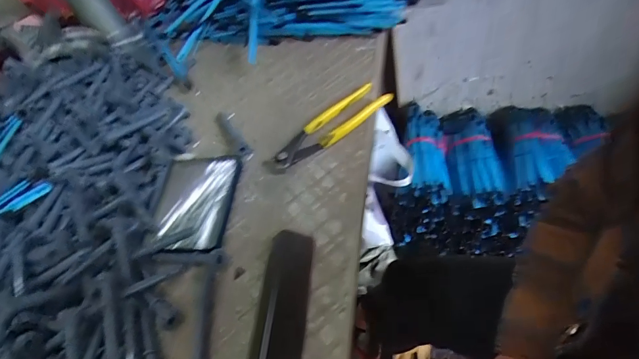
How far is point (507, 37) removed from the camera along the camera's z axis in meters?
0.726

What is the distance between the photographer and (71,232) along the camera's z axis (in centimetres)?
44.7

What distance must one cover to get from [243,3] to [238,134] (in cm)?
25.0

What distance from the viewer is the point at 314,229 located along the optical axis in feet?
1.305

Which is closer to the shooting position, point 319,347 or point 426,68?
point 319,347

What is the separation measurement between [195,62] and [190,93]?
0.179ft

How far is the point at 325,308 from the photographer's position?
1.148 feet

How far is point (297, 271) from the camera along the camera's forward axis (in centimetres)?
38.2

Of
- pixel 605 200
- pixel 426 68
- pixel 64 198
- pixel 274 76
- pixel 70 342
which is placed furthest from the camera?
pixel 426 68

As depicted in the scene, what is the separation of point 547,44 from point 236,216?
0.713 metres

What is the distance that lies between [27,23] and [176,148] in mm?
441

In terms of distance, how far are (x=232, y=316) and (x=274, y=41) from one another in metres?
0.428

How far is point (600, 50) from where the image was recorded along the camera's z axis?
757 millimetres

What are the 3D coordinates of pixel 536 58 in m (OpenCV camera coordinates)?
(0.452, -0.252, 0.785)

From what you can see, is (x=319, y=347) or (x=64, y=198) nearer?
(x=319, y=347)

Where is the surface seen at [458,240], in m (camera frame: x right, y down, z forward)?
(0.330, 0.146, 0.895)

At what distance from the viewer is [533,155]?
30.84 inches

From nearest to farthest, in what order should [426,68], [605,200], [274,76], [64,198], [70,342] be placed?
[605,200] < [70,342] < [64,198] < [274,76] < [426,68]

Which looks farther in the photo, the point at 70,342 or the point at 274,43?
the point at 274,43

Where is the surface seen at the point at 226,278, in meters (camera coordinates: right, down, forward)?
(-0.096, 0.102, 0.389)

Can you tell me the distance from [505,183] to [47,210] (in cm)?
76.2

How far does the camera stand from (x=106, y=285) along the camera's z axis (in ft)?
1.195

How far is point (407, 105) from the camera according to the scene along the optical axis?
93.7 centimetres
